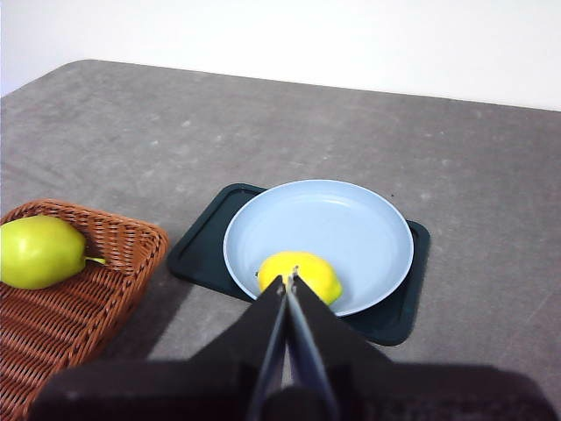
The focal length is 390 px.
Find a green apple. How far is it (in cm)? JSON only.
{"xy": [41, 252], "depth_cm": 38.1}
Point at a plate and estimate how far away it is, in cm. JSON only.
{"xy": [334, 219], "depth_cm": 46.3}
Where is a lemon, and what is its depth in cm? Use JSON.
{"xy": [316, 272], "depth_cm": 34.9}
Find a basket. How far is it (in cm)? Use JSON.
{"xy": [57, 326], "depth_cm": 38.4}
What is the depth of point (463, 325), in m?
0.37
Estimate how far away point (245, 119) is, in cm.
68.0
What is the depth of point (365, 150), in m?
0.59
